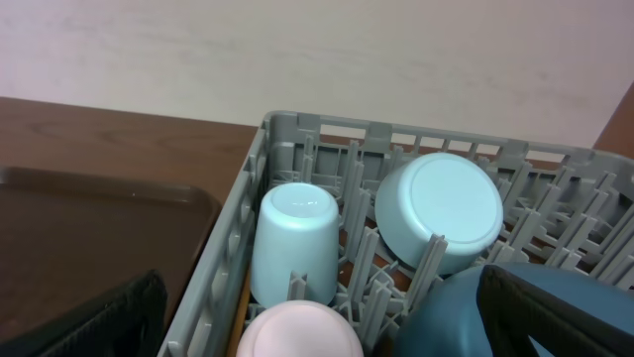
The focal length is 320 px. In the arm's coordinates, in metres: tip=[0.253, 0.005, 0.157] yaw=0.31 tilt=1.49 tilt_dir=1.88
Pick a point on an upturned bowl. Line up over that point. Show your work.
Upturned bowl: pixel (441, 209)
Where the gripper would land: below the image
Offset right in the image ≈ 0.116 m
Offset up in the image ≈ 0.165 m
Image right, in the arm's axes = (cos(yaw), sin(yaw)) = (cos(0.31), sin(0.31)) = (0.952, 0.305)
Image up, in the arm's axes = (-sin(yaw), cos(yaw)) = (-0.305, 0.952)
Move = offset right · image right + offset up · image up = 0.116 · (0.952, 0.305) + 0.165 · (-0.305, 0.952) = (0.060, 0.192) m
Target = tip + move = (0.253, 0.005) + (0.060, 0.192) = (0.313, 0.197) m
Length of the move = √(0.060² + 0.192²) = 0.201 m
Lined up to begin with (within 0.02 m)? 0.201 ≥ 0.02, so no
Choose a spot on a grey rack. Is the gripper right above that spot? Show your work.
Grey rack: pixel (223, 249)
Where the gripper would land: below the image
Offset right in the image ≈ -0.054 m
Offset up in the image ≈ 0.095 m
Image right, in the arm's axes = (cos(yaw), sin(yaw)) = (cos(0.31), sin(0.31)) = (0.952, 0.305)
Image up, in the arm's axes = (-sin(yaw), cos(yaw)) = (-0.305, 0.952)
Move = offset right · image right + offset up · image up = -0.054 · (0.952, 0.305) + 0.095 · (-0.305, 0.952) = (-0.080, 0.074) m
Target = tip + move = (0.253, 0.005) + (-0.080, 0.074) = (0.173, 0.079) m
Length of the move = √((-0.080)² + 0.074²) = 0.109 m
Lined up (within 0.02 m)? 0.109 ≥ 0.02, so no
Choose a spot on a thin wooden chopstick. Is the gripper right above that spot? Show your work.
Thin wooden chopstick: pixel (245, 298)
Where the gripper would land: below the image
Offset right in the image ≈ -0.044 m
Offset up in the image ≈ 0.113 m
Image right, in the arm's axes = (cos(yaw), sin(yaw)) = (cos(0.31), sin(0.31)) = (0.952, 0.305)
Image up, in the arm's axes = (-sin(yaw), cos(yaw)) = (-0.305, 0.952)
Move = offset right · image right + offset up · image up = -0.044 · (0.952, 0.305) + 0.113 · (-0.305, 0.952) = (-0.076, 0.094) m
Target = tip + move = (0.253, 0.005) + (-0.076, 0.094) = (0.177, 0.099) m
Length of the move = √((-0.076)² + 0.094²) = 0.121 m
Lined up (within 0.02 m)? 0.121 ≥ 0.02, so no
